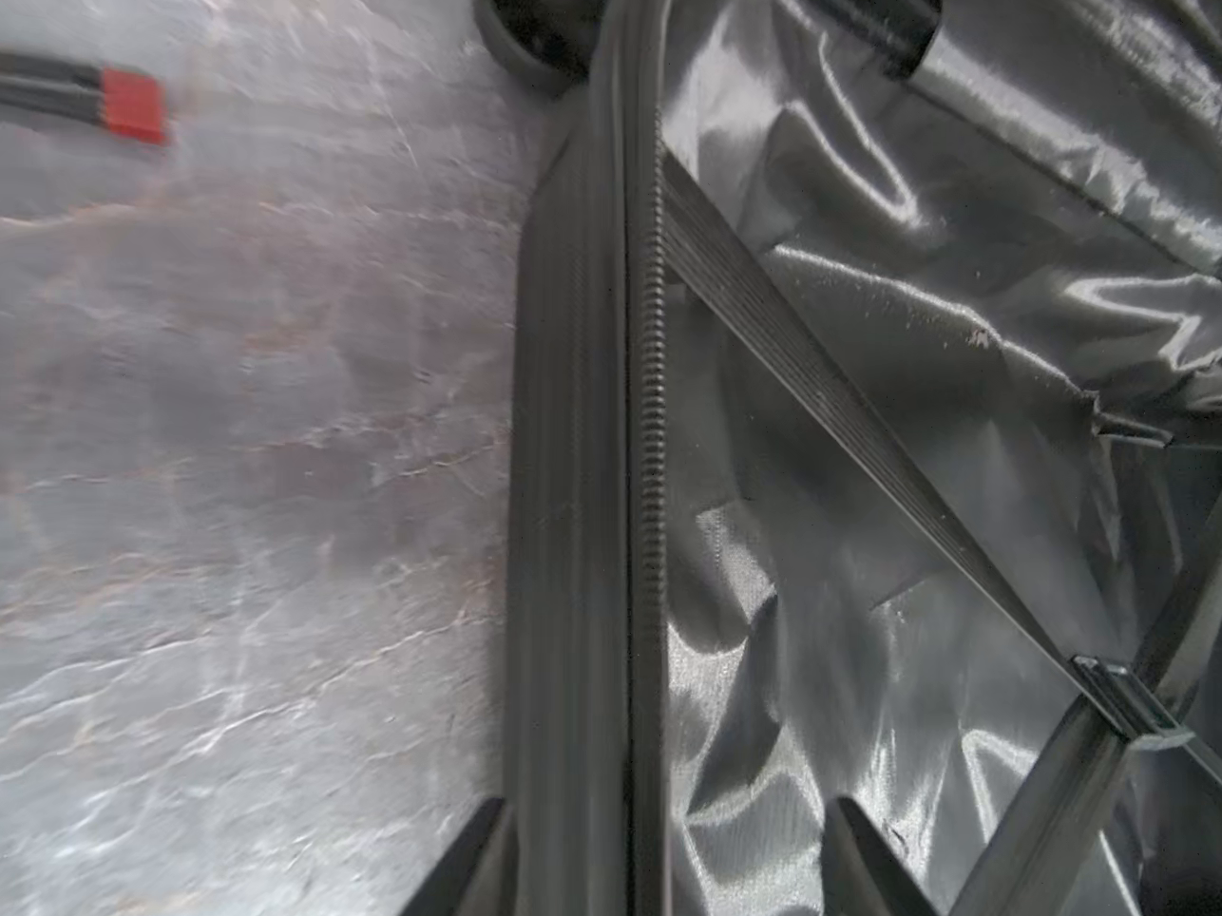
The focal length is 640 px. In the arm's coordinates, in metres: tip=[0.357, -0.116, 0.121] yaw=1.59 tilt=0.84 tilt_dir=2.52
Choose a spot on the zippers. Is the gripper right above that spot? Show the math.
Zippers: at (655, 368)
Spot straight below the gripper: (660, 840)
Offset right in the image ≈ -0.001 m
Offset up in the image ≈ 0.069 m
Image right, in the arm's axes = (cos(yaw), sin(yaw)) = (cos(1.59), sin(1.59)) = (-0.019, 1.000)
Image up, in the arm's axes = (-sin(yaw), cos(yaw)) = (-1.000, -0.019)
Move = offset right × image right + offset up × image up = -0.001 × (-0.019, 1.000) + 0.069 × (-1.000, -0.019) = (-0.069, -0.002) m
Goal = tip + move = (0.357, -0.116) + (-0.069, -0.002) = (0.288, -0.118) m
Length of the move = √((-0.069)² + (-0.002)²) = 0.069 m
Lined up (within 0.02 m)? 0.069 ≥ 0.02, so no
